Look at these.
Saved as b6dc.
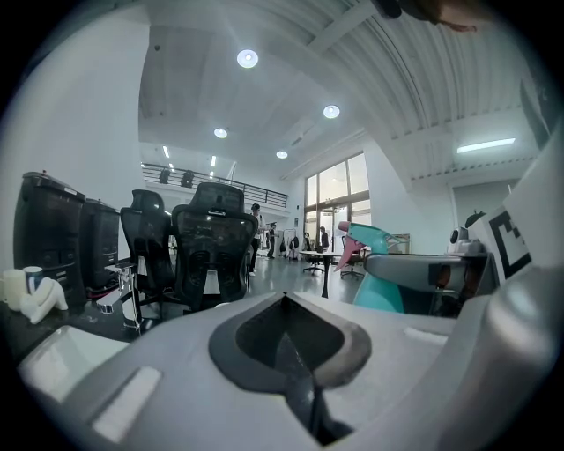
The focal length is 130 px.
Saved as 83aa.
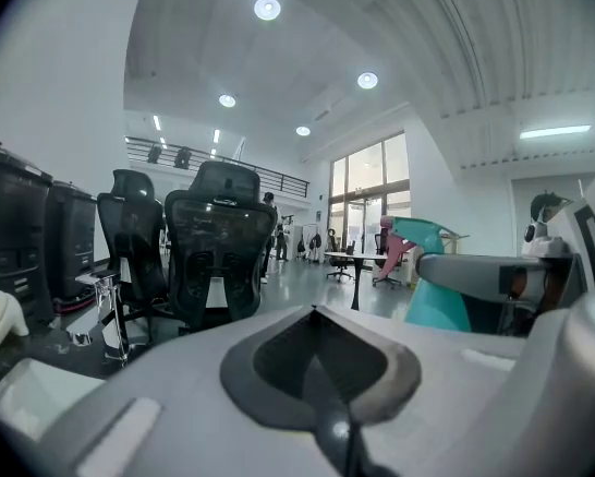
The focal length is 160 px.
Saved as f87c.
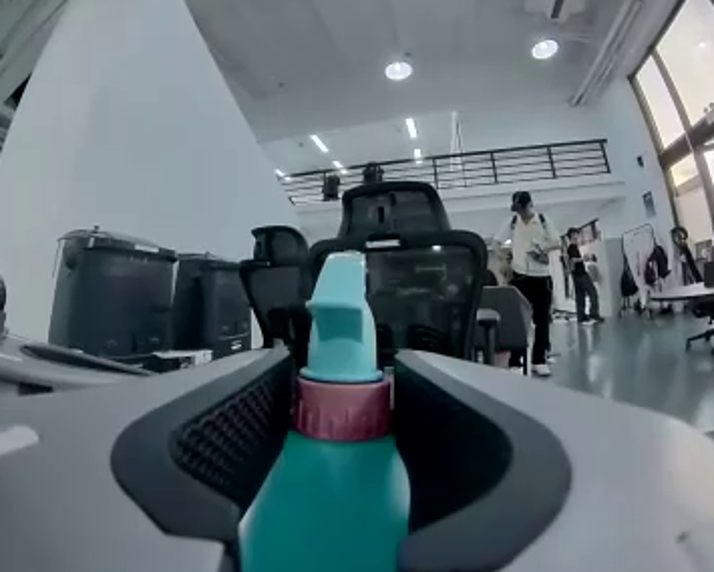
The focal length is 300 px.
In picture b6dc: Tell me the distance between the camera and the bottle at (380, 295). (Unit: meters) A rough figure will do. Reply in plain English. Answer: Measured from the camera, the bottle at (380, 295) is 0.1 metres away.
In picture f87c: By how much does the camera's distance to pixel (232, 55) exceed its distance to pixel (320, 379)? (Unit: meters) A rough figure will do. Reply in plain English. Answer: The difference in camera distance, pixel (232, 55) minus pixel (320, 379), is 4.4 metres.
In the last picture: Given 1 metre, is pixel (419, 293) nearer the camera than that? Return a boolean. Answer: true
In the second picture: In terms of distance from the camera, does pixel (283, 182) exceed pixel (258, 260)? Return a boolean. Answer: true
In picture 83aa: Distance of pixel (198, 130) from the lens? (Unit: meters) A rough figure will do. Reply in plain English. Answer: Pixel (198, 130) is at a depth of 4.5 metres.
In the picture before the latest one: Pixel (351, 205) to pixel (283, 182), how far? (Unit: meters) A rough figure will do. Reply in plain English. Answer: The 3D distance between pixel (351, 205) and pixel (283, 182) comes to 2.8 metres.
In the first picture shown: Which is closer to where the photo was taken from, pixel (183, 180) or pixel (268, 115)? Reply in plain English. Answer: Depth-wise, of pixel (183, 180) and pixel (268, 115), the nearer is pixel (268, 115).
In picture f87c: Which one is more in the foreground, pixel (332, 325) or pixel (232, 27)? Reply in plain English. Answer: Comparing pixel (332, 325) and pixel (232, 27), the smaller distance from the camera belongs to pixel (332, 325).
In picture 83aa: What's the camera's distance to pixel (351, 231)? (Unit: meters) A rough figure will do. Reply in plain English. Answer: Pixel (351, 231) is at a depth of 5.3 metres.
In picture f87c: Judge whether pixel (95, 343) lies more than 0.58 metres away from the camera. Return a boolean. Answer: true
